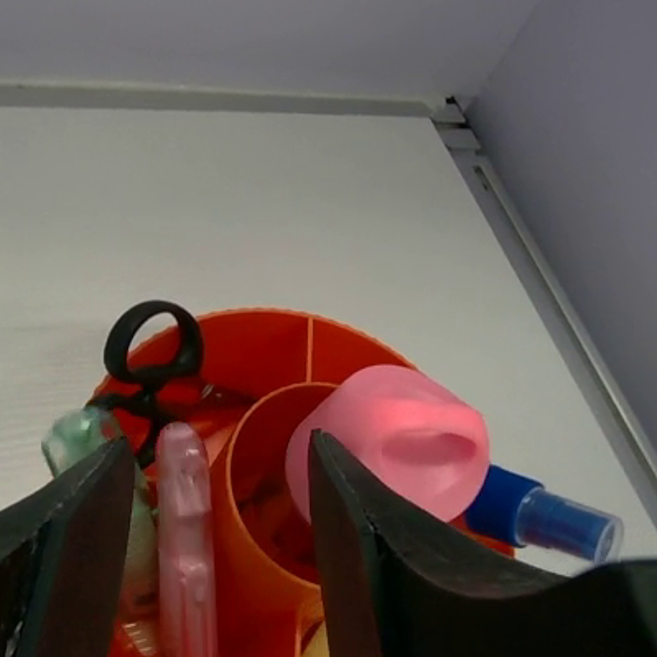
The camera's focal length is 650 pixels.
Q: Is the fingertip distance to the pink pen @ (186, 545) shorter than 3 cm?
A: no
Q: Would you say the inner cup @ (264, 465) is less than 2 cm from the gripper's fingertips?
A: no
